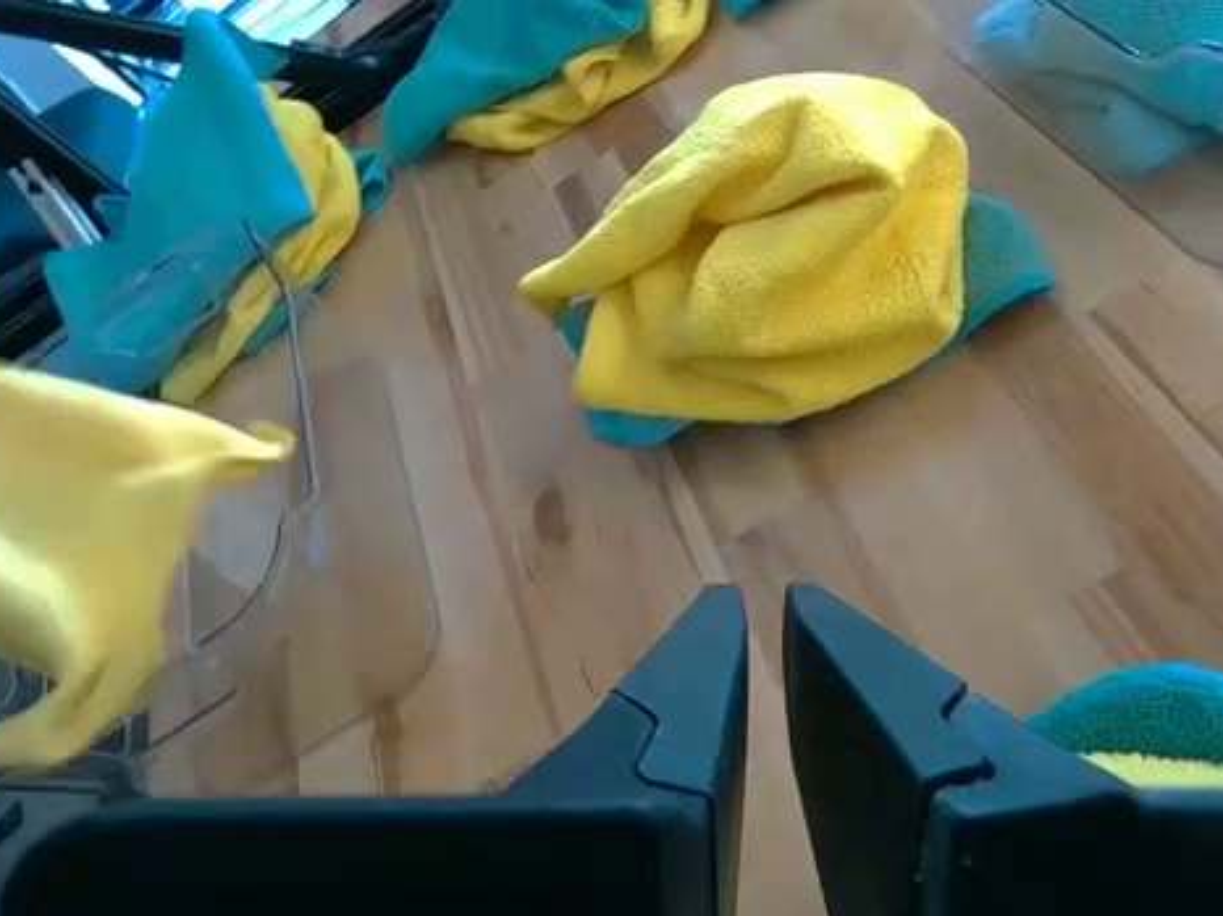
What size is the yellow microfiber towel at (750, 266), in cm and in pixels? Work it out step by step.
Real size ≈ 17.6 cm
Edges: (581, 357), (965, 151)
Size in the image = √((965 − 581)² + (357 − 151)²) = 436 px
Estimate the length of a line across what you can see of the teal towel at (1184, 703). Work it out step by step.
Real size ≈ 2.6 cm
Edges: (1179, 756), (1188, 665)
Size in the image = √((1188 − 1179)² + (756 − 665)²) = 91 px
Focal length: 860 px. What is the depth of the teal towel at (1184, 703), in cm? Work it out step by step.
Depth = focal length × real size / size in the image = 860 × 2.6 / 91 = 24.6 cm
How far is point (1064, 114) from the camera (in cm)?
38.4
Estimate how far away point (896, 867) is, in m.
0.066
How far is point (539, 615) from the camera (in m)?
0.379
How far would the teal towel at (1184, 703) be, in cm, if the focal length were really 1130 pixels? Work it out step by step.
Depth = focal length × real size / size in the image = 1130 × 2.6 / 91 = 32.3 cm
